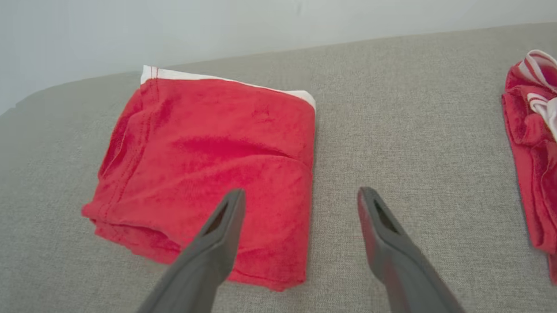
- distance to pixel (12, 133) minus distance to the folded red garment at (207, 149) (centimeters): 23.1
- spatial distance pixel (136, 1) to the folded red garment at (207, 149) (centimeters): 50.4
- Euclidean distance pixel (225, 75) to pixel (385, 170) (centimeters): 25.8
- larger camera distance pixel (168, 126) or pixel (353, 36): pixel (353, 36)
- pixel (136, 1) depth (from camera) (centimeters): 57.9
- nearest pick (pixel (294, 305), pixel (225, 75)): pixel (294, 305)
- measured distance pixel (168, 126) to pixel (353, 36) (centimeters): 41.8
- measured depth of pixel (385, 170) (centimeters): 21.0
